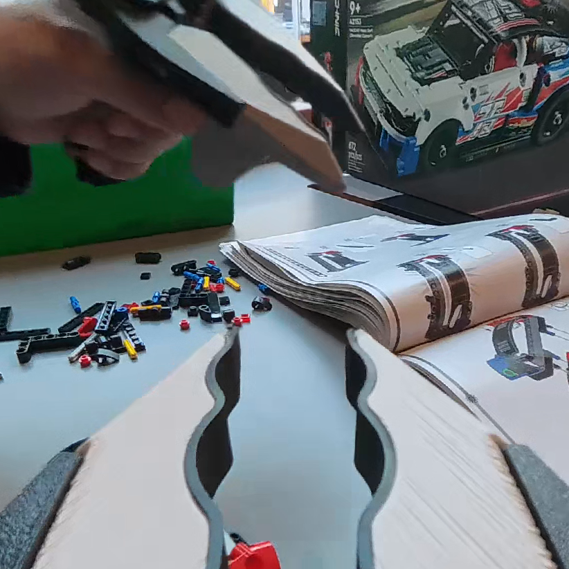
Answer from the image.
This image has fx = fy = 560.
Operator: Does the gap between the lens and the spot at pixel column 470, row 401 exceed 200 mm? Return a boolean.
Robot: true
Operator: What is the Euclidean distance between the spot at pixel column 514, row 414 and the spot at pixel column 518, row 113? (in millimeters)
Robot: 389 mm
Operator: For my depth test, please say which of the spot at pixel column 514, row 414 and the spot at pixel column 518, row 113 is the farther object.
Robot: the spot at pixel column 518, row 113
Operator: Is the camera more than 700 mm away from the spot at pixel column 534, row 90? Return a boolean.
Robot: false
